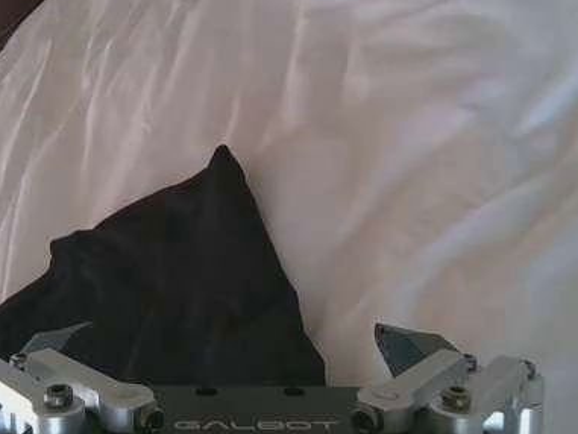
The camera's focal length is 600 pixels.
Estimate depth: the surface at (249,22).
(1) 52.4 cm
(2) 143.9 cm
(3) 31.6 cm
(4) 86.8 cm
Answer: (1) 52.4 cm
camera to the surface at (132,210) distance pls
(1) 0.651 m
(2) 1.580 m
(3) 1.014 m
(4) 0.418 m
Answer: (4) 0.418 m
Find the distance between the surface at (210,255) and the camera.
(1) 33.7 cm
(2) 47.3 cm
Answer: (1) 33.7 cm
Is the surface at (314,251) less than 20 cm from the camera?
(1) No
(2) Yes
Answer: (1) No
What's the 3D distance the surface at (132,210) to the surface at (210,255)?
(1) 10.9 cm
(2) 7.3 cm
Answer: (1) 10.9 cm
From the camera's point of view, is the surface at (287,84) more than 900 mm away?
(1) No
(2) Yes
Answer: (1) No
